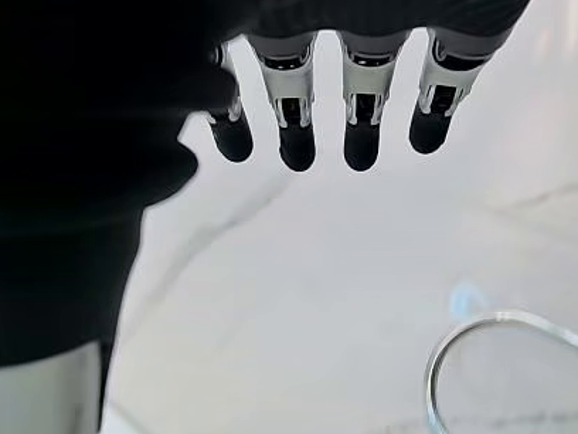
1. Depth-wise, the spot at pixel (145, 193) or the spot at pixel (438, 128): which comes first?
the spot at pixel (145, 193)
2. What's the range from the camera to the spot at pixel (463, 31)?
~8.4 centimetres
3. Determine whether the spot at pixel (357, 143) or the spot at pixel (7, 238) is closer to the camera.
the spot at pixel (7, 238)
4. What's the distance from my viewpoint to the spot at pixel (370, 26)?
~7.5 centimetres
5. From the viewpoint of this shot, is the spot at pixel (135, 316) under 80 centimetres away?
no
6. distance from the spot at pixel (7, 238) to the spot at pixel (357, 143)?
~16.2 centimetres
